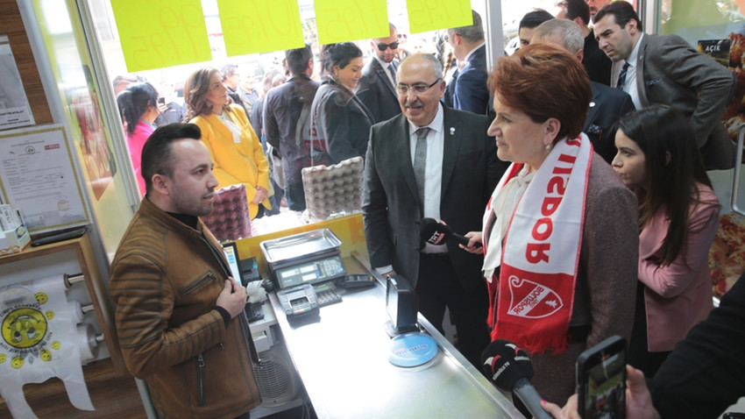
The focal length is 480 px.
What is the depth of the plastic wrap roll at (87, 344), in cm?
174.6
